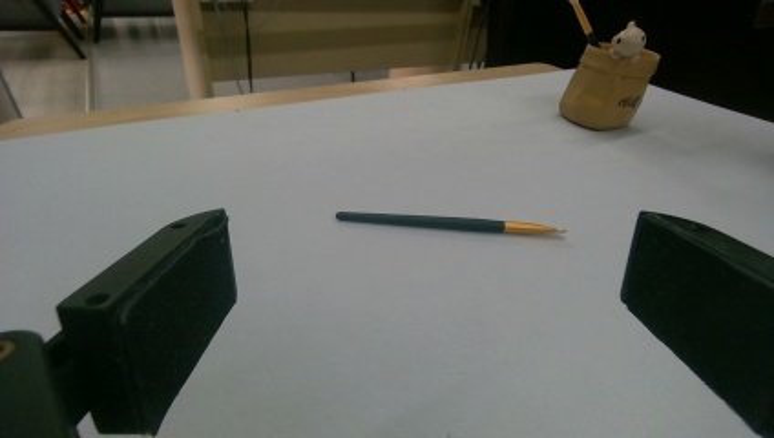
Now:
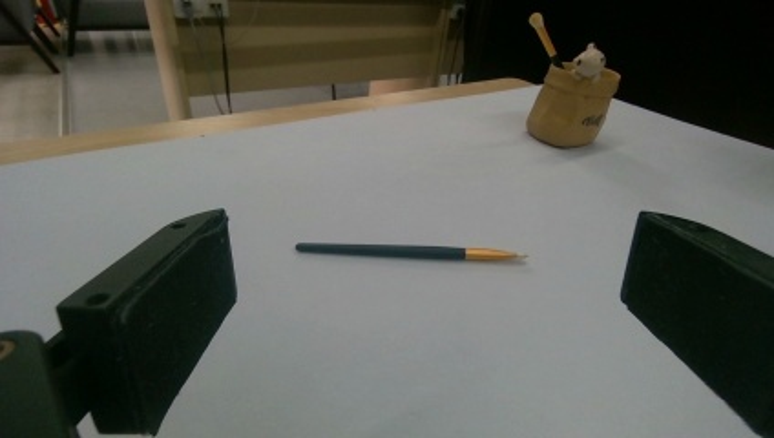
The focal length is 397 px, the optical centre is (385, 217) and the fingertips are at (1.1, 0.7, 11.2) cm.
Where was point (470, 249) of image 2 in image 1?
[508, 222]
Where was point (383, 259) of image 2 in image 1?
[421, 229]
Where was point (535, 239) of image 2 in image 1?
[569, 217]
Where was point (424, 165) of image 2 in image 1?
[456, 142]
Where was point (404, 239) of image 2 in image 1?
[441, 212]
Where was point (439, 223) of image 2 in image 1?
[475, 197]
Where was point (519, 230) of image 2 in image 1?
[556, 207]
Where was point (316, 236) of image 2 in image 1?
[352, 206]
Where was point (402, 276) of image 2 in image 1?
[441, 246]
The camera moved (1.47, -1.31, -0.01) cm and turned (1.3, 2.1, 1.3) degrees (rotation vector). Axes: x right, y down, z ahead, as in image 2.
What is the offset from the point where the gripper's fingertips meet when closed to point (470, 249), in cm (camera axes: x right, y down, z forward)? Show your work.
Same point in image 1: (508, 222)
Lens distortion: small
Without the rotation = (508, 222) rotated by (-1.3, -2.1, -1.3) degrees = (492, 228)
Disparity in x = 492 − 470 = 22 px
Pixels from centre = 492 − 385 = 107 px
Depth = (focal length × move right − pixels from centre × move ahead) ÷ disparity = (397 × 1.47 − 107 × (-0.01)) ÷ 22 = (583.59 − (-1.07)) ÷ 22 = 584.66 ÷ 22 = 26.6 cm
Right of the camera = (x − centre x) × depth ÷ focal length = (470 − 385) × 26.6 ÷ 397 = 5.7 cm
Down from the camera = (y − centre y) × depth ÷ focal length = (249 − 217) × 26.6 ÷ 397 = 2.1 cm
Offset = (right, down, depth) − fingertips = (5.7, 2.1, 26.6) − (1.1, 0.7, 11.2) = (4.6, 1.4, 15.4) cm
Between the fingers? no
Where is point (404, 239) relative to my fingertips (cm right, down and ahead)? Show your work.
Same point in image 1: (441, 212)
Lens distortion: small
Without the rotation = (441, 212) rotated by (-1.3, -2.1, -1.3) degrees = (426, 220)
Disparity in x = 426 − 404 = 22 px
Pixels from centre = 426 − 385 = 41 px
Depth = (focal length × move right − pixels from centre × move ahead) ÷ disparity = (397 × 1.47 − 41 × (-0.01)) ÷ 22 = (583.59 − (-0.41)) ÷ 22 = 584 ÷ 22 = 26.5 cm
Right of the camera = (x − centre x) × depth ÷ focal length = (404 − 385) × 26.5 ÷ 397 = 1.3 cm
Down from the camera = (y − centre y) × depth ÷ focal length = (239 − 217) × 26.5 ÷ 397 = 1.5 cm
Offset = (right, down, depth) − fingertips = (1.3, 1.5, 26.5) − (1.1, 0.7, 11.2) = (0.2, 0.8, 15.3) cm
Between the fingers? no
